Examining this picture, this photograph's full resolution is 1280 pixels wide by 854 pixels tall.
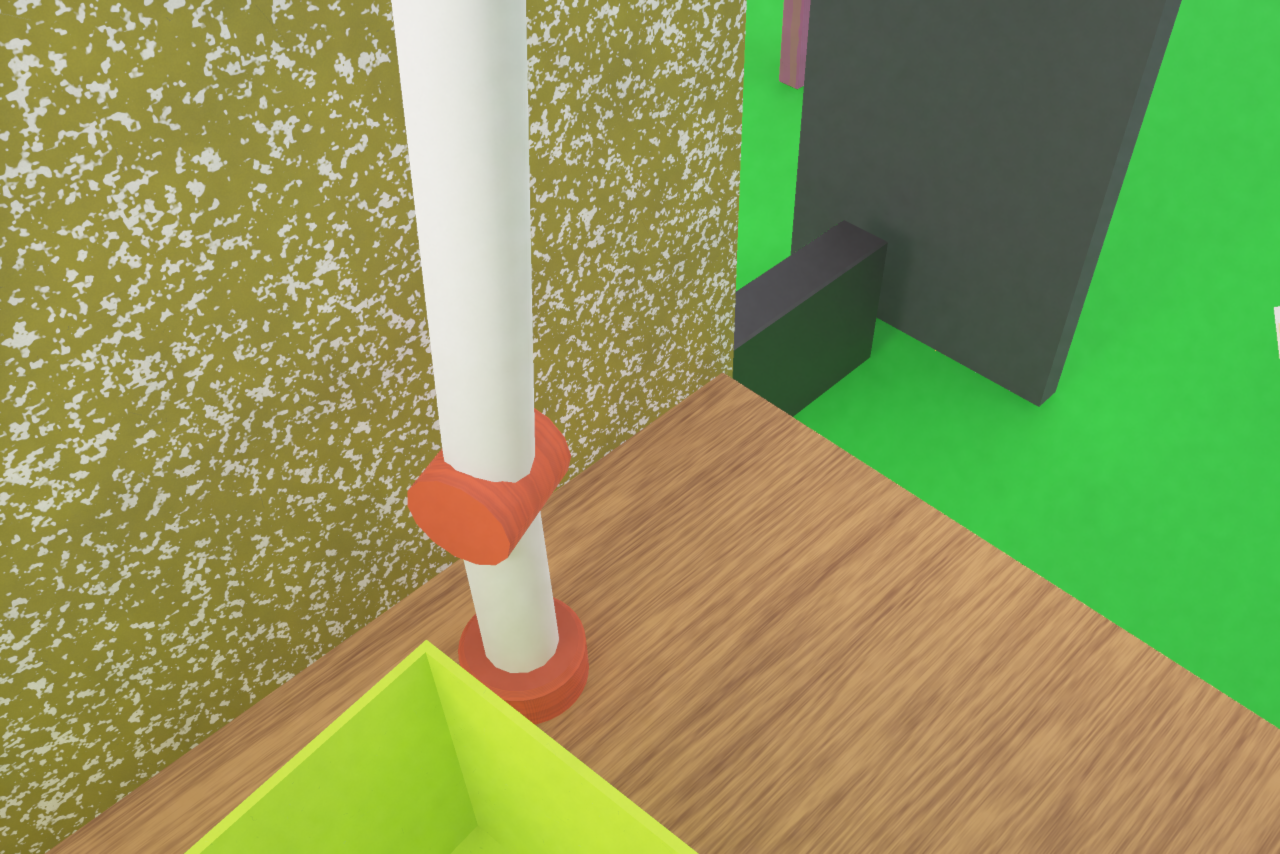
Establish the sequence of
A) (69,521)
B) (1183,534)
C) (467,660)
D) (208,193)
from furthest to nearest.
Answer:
1. (1183,534)
2. (467,660)
3. (69,521)
4. (208,193)

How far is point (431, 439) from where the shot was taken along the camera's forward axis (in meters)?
0.651

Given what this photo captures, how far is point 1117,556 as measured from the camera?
1657mm

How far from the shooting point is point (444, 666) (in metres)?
0.474

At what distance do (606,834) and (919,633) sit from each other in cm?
29.1

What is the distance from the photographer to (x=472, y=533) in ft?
1.720

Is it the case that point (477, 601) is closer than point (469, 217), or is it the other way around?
point (469, 217)

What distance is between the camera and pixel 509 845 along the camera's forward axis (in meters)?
0.578

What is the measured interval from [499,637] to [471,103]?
32.6cm

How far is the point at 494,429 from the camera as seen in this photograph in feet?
1.593

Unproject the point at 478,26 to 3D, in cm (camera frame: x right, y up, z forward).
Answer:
(-5.1, 12.6, 34.8)

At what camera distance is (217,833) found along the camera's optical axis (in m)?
0.425

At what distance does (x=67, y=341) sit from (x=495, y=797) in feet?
0.936

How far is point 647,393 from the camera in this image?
2.594 feet

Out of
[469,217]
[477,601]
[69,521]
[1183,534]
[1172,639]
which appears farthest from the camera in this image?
[1183,534]

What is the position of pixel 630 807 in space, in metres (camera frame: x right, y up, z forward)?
(-0.004, -0.147, 0.427)

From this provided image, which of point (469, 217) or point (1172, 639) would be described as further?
point (1172, 639)

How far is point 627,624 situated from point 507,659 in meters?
0.098

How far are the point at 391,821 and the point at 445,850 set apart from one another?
7.0 centimetres

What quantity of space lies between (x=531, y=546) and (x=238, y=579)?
167 millimetres

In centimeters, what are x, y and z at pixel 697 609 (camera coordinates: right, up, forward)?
(3.6, -11.5, 69.6)

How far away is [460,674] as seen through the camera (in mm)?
471
